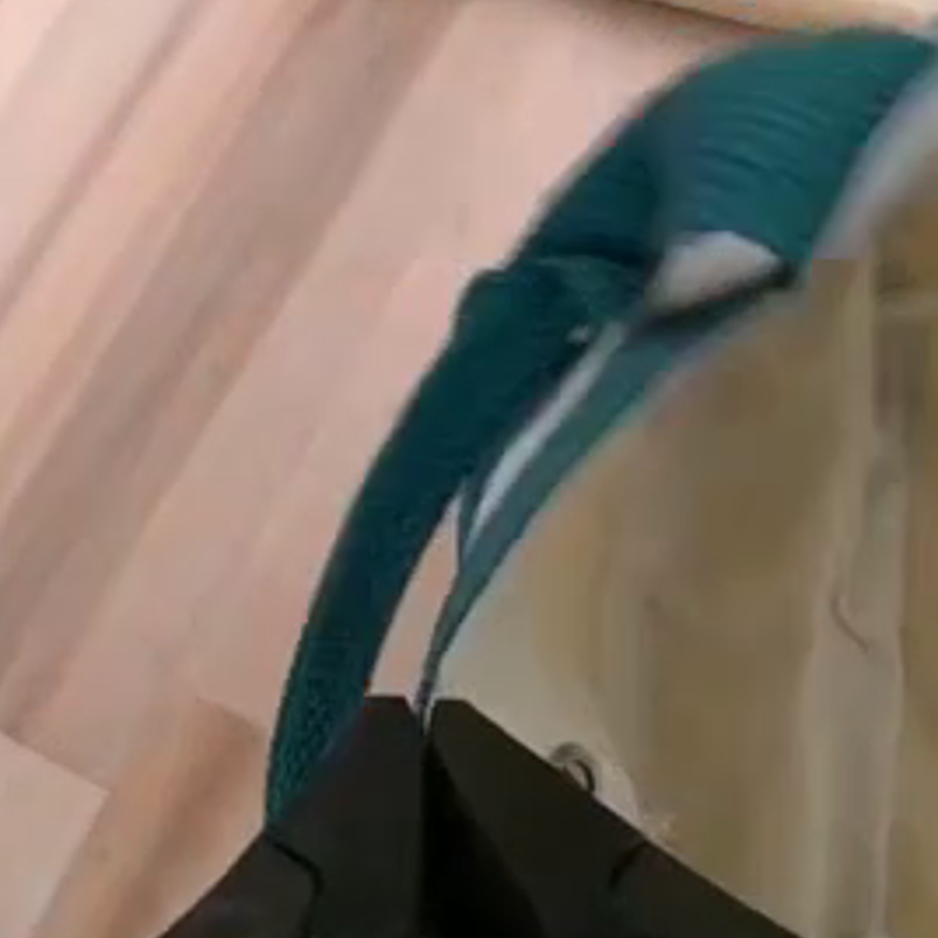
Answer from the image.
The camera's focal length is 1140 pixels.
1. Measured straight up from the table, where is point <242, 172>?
approximately 0.0 cm
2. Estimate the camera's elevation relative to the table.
approximately 23.3 cm
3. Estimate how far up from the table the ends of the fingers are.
approximately 12.4 cm
